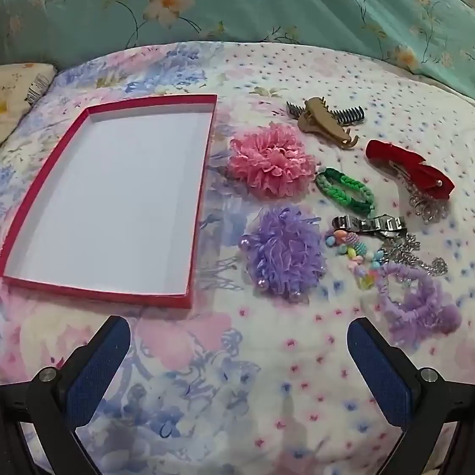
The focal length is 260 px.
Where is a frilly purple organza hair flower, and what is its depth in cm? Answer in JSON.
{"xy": [285, 260], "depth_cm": 20.3}
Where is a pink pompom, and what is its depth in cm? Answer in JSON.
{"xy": [268, 158], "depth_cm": 24.9}
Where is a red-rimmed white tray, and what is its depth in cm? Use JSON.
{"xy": [105, 220], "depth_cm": 24.5}
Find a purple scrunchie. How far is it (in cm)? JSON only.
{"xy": [419, 316], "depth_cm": 17.5}
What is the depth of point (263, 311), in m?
0.20
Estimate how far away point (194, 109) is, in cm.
34.3
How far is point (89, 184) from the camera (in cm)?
27.1
